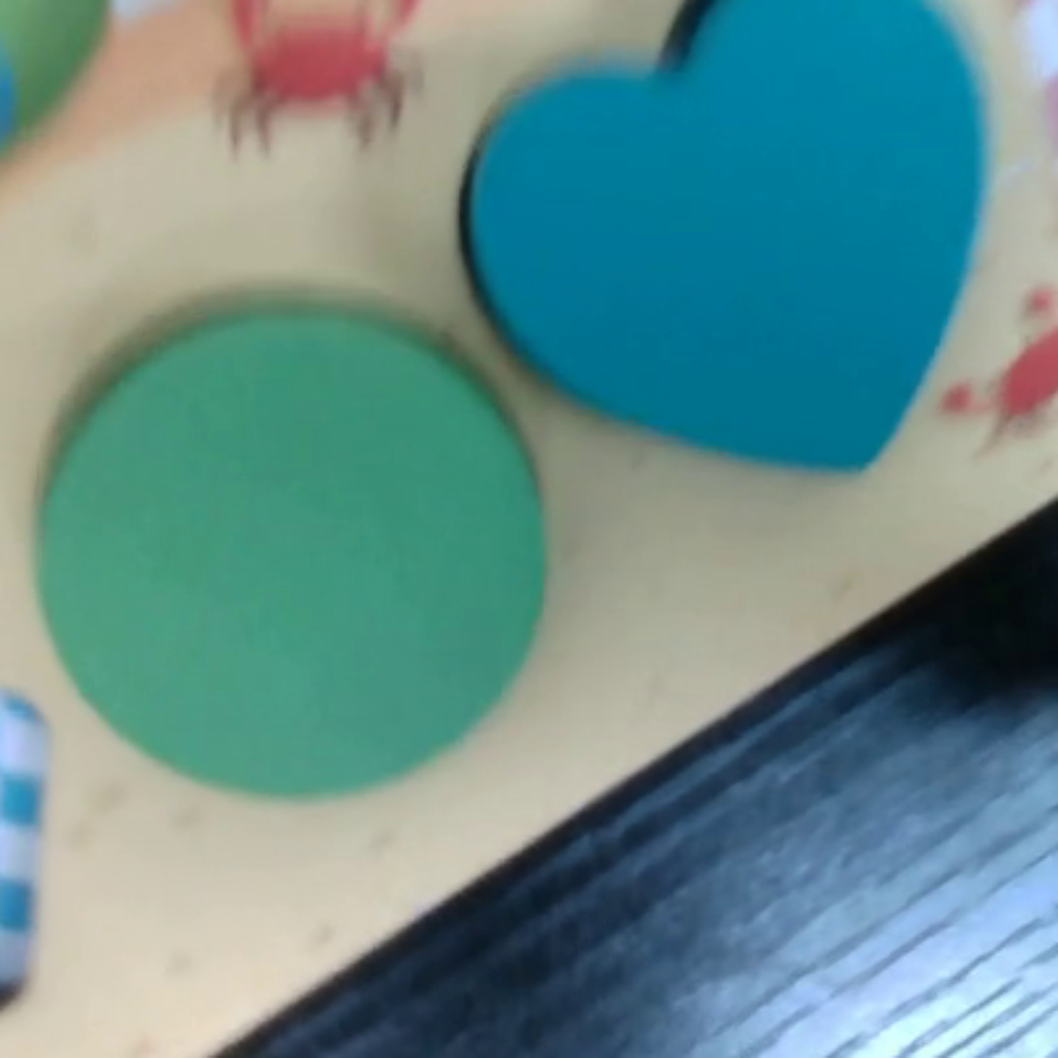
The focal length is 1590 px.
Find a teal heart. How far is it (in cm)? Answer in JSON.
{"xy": [720, 237], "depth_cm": 10.9}
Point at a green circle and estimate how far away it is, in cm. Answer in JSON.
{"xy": [295, 518], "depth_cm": 10.8}
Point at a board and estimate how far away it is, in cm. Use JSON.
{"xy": [203, 901], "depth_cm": 12.2}
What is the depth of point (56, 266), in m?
0.108
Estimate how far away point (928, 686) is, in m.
0.136
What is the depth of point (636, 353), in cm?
11.0
